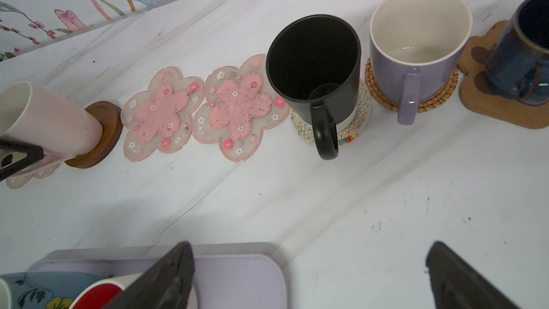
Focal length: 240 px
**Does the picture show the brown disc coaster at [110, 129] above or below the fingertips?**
Above.

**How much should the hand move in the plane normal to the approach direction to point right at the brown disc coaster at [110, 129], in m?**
Left 0.317m, down 0.101m.

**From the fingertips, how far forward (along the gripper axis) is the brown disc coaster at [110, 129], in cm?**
28.0cm.

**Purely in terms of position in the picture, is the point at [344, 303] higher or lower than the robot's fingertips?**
Lower.

